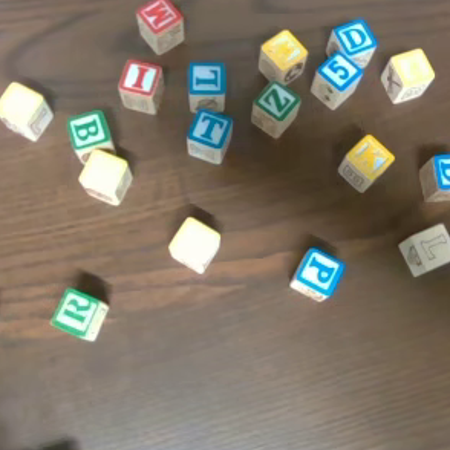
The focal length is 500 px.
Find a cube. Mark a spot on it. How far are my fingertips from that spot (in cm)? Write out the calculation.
Where the fingertips would meet: at (233, 444), depth ≈ 9.5 cm
Cube: at (427, 248), depth ≈ 39.0 cm
Forward = object depth − fingertip depth = 39.0 − 9.5 = 29.5 cm
Right of the fingertips ≈ 15.3 cm
Down from the fingertips ≈ -4.5 cm
Distance = √(forward² + right² + down²) = √(29.5² + 15.3² + (-4.5)²) = 33.5 cm
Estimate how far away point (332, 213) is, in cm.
42.6
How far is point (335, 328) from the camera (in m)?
0.404
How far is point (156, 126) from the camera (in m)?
0.436
